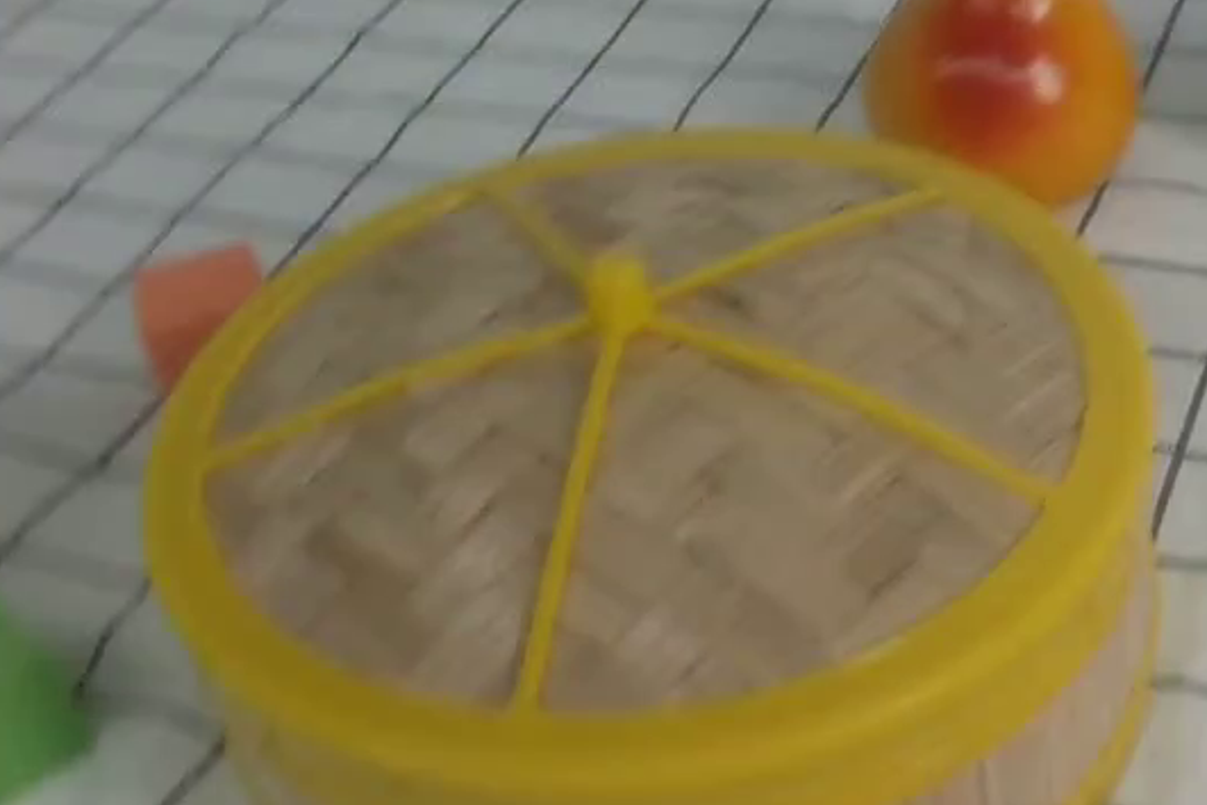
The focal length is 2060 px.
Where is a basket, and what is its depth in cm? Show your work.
Pixel: (642, 494)
Edge pixels: (160, 591), (1148, 553)
Apparent span = √((1148 - 160)² + (591 - 553)²) = 989 px
Actual span ≈ 20.3 cm
Depth = focal length × actual span / apparent span = 2060 × 20.3 / 989 = 42.3 cm
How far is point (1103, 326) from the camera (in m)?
0.453
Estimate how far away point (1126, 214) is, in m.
0.633
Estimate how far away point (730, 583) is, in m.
0.405
